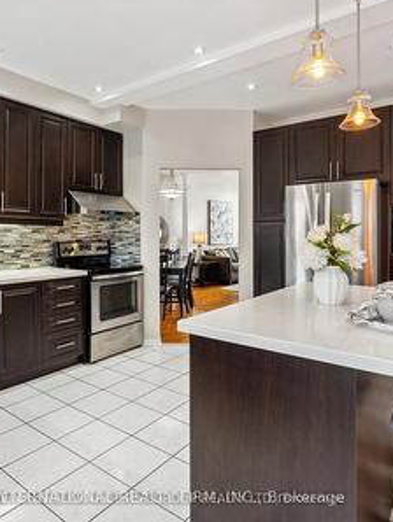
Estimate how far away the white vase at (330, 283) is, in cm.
201.4
